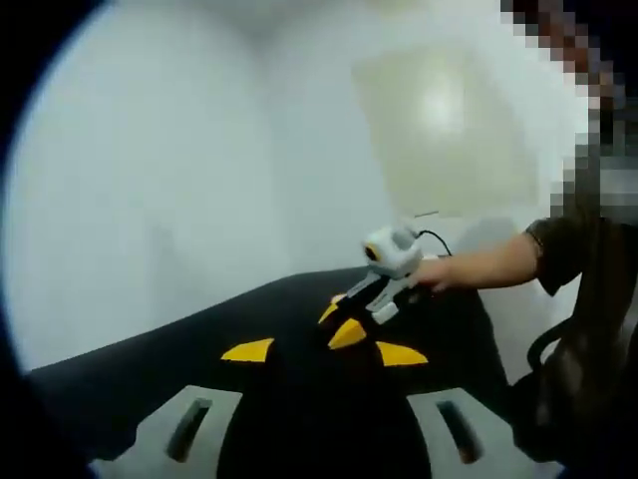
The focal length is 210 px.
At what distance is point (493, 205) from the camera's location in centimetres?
55.0

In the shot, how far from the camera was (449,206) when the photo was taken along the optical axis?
63.4cm

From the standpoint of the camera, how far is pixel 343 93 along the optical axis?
2.416 feet

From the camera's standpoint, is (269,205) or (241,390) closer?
(241,390)

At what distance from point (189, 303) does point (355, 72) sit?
1089 millimetres

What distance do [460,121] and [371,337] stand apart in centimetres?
76.3

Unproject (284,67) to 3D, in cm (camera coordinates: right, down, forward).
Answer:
(-22.9, -98.0, 83.8)

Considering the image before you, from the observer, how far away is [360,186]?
77.8 cm

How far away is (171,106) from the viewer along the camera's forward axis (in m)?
0.474

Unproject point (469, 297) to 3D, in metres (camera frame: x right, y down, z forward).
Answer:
(0.242, 0.088, 0.290)

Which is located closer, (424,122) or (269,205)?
(424,122)

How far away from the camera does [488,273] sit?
0.853 ft

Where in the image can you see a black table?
[150,369]

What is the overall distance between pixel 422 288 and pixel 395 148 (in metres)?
0.582

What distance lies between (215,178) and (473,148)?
0.929m

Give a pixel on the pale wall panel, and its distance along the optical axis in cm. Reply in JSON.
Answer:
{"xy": [449, 130], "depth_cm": 57.6}

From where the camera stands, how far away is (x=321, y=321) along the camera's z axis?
1.031 feet

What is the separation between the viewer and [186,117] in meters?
0.540

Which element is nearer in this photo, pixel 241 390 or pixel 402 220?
pixel 241 390
